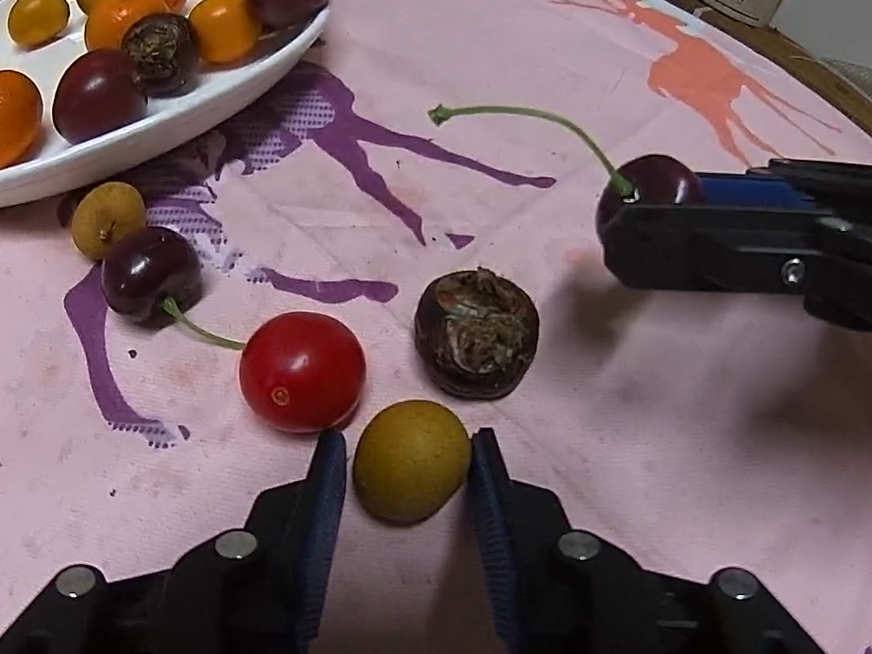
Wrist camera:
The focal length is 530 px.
Does dragging the red cherry tomato at 303,371 rightward take it away from the middle of the image? -> no
After rotating the image 360 degrees, is the brown husked fruit at 476,332 on the right or left of the red cherry tomato at 303,371? -> right
